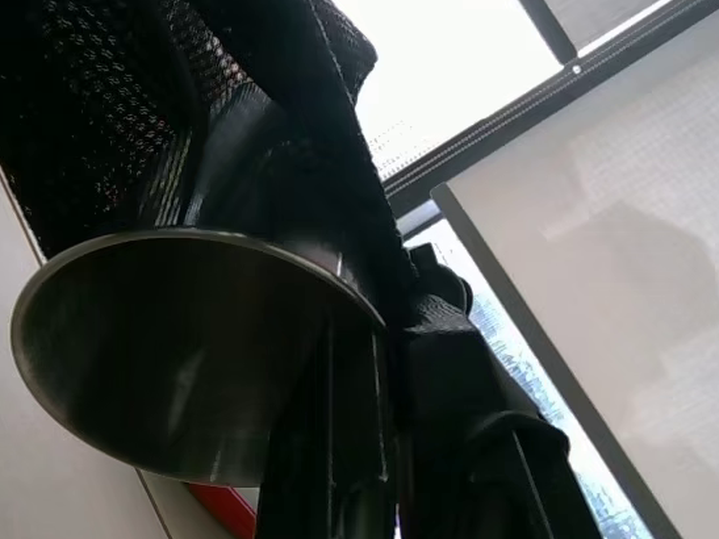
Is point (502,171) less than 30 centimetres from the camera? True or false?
False
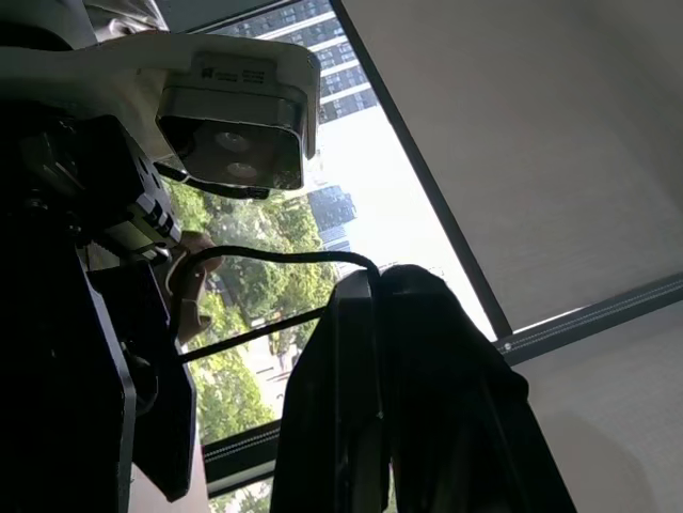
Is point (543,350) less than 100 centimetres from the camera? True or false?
True
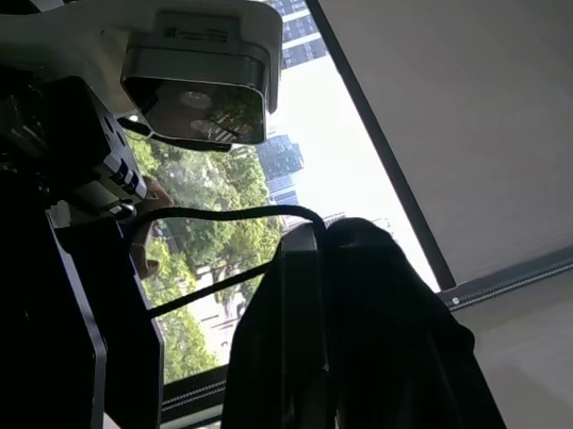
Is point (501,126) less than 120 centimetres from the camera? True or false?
True
